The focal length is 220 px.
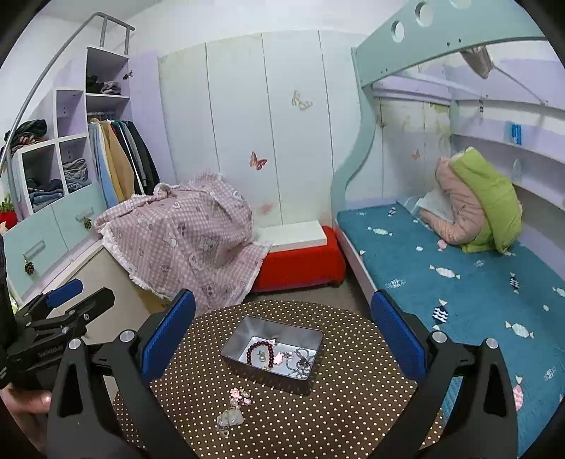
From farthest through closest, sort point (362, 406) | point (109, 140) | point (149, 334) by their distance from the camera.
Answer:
point (109, 140) > point (362, 406) > point (149, 334)

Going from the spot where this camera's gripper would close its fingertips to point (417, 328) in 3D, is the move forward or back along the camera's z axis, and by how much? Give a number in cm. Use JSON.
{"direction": "back", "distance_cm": 5.9}

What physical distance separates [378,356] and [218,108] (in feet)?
5.000

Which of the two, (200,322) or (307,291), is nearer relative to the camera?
(200,322)

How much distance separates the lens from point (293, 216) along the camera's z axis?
5.257 feet

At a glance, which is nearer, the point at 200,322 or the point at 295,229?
the point at 200,322

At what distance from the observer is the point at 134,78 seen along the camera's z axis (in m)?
0.997

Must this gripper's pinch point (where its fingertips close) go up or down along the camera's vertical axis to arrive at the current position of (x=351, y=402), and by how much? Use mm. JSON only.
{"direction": "down", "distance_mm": 219}

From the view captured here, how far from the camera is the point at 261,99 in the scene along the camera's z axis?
1.248 metres

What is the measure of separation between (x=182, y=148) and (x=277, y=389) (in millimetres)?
1517

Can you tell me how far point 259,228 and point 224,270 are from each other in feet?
1.717

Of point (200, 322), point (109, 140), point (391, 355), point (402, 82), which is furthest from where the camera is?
point (402, 82)

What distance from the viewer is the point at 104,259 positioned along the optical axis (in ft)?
2.572

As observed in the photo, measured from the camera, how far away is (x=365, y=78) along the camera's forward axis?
1068mm

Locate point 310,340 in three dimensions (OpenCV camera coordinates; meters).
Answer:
(0.047, 0.183, 0.329)

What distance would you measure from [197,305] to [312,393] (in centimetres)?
74.6

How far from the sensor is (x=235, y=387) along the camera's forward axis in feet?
0.926

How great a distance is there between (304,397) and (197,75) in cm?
169.4

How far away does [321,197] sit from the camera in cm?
154.7

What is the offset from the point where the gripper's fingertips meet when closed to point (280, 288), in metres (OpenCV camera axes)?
(-0.012, 0.356, 1.310)

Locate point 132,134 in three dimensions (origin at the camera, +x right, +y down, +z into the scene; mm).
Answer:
(-973, -624, 1075)

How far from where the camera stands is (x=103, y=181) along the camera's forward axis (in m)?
0.855

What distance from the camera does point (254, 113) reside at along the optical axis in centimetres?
128.7

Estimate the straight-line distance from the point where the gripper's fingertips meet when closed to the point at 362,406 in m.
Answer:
0.269

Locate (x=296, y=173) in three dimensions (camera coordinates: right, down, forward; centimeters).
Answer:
(9.5, -39.0, 147.1)

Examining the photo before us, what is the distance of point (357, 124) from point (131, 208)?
4.909 feet
